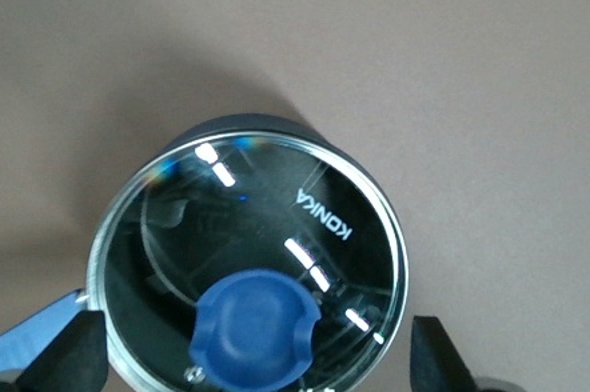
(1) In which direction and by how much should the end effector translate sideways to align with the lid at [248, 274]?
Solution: 0.8 centimetres left
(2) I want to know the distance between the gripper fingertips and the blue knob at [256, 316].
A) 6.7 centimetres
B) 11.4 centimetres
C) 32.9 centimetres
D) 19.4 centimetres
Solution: A)
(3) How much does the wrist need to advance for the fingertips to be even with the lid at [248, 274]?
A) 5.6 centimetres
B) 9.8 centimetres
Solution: A)
